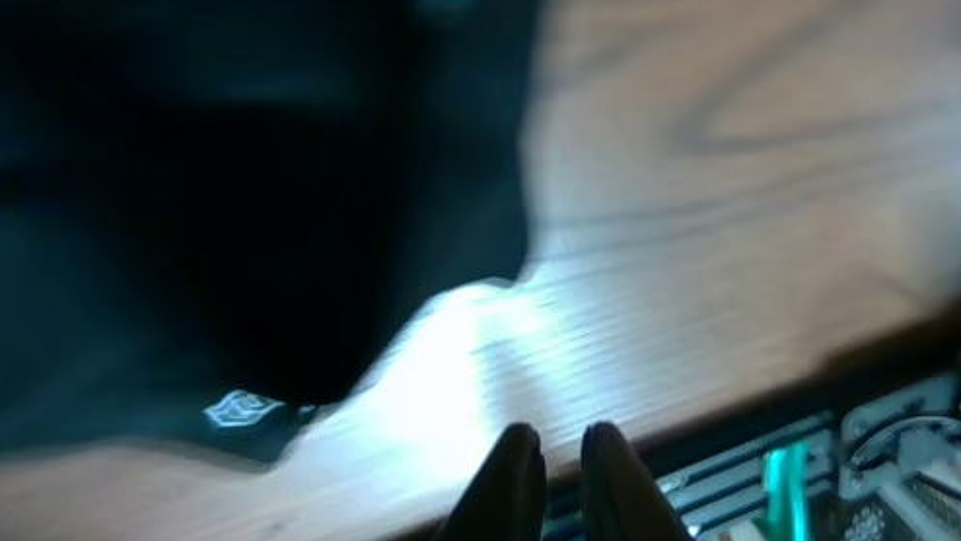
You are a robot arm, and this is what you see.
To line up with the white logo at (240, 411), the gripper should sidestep left.
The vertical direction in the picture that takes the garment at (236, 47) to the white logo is down.
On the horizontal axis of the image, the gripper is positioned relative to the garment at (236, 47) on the right.
